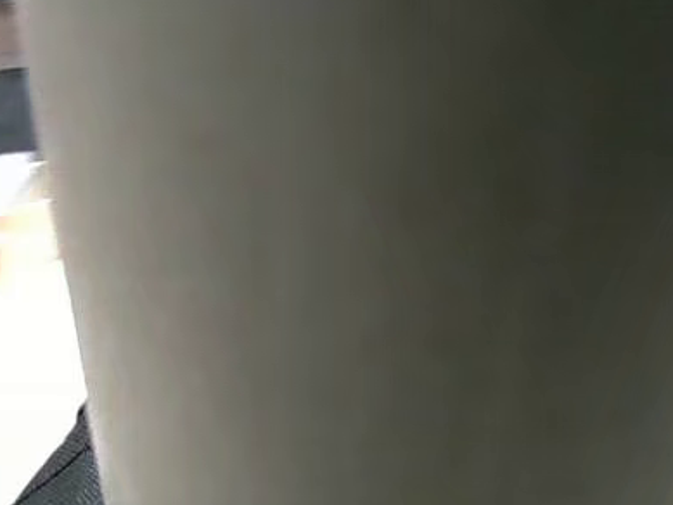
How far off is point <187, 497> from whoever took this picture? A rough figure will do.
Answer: 2 in, roughly.
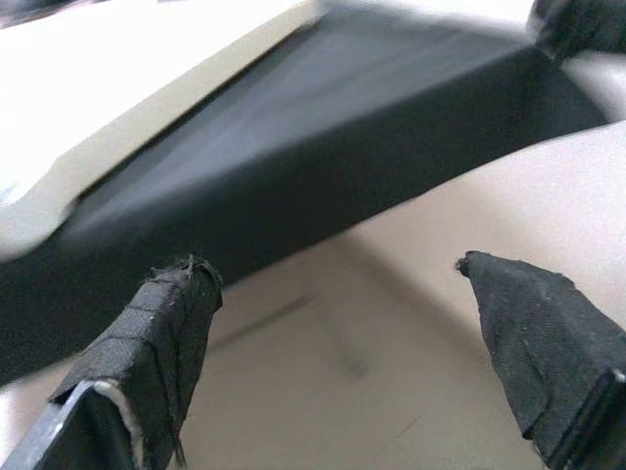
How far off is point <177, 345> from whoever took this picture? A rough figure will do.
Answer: 3 in, roughly.
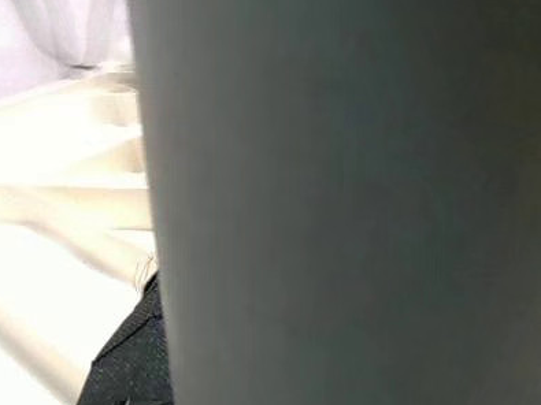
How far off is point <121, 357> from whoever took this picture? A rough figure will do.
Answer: 3 in, roughly.
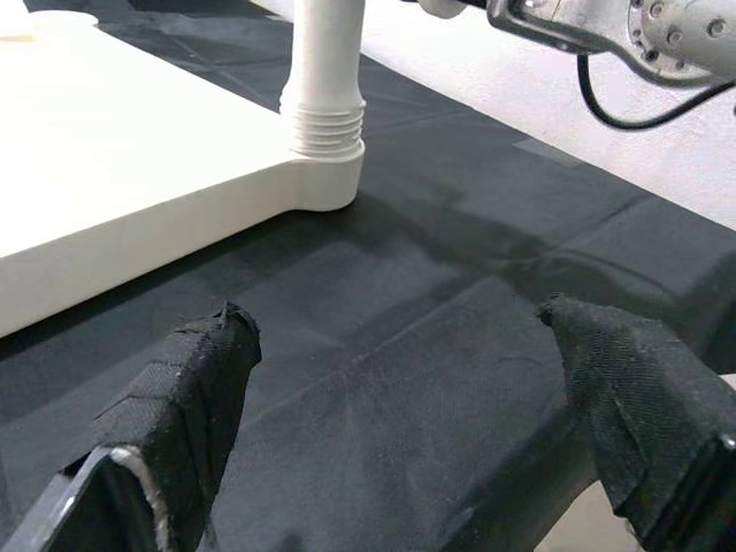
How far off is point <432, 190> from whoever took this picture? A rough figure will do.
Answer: 14 in, roughly.
